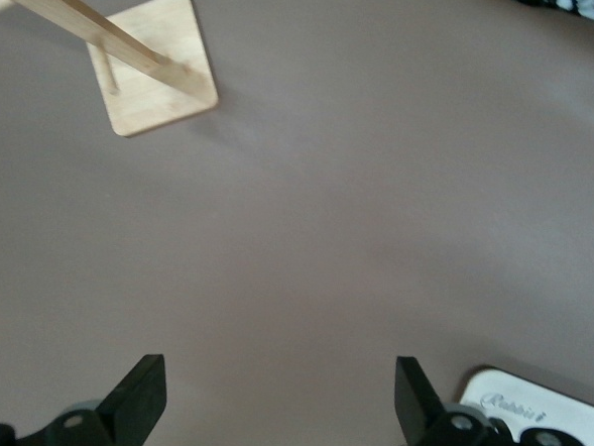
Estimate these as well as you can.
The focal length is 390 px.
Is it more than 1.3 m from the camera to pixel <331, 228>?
no
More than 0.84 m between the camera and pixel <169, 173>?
no
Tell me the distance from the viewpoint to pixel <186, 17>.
approximately 0.541 m
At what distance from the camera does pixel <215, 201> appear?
approximately 0.566 m
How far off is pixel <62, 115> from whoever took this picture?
approximately 0.587 m
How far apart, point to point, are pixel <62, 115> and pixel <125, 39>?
approximately 0.195 m
